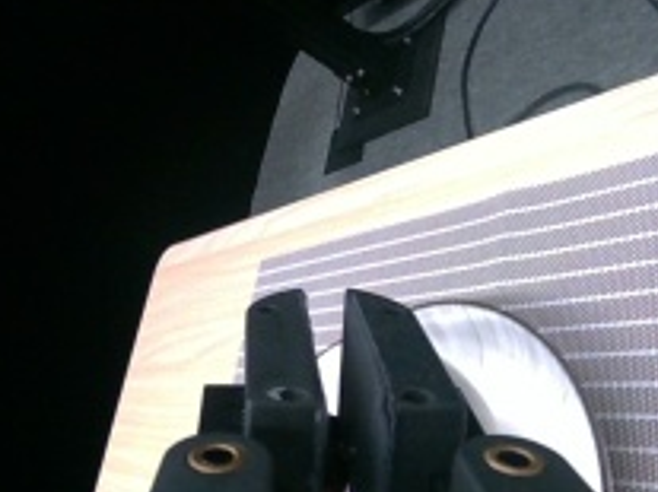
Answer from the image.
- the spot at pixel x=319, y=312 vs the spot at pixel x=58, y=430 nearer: spot at pixel x=319, y=312
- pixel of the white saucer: x=529, y=376
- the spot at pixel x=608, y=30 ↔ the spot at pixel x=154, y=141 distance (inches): 33.2
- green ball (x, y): not in this picture
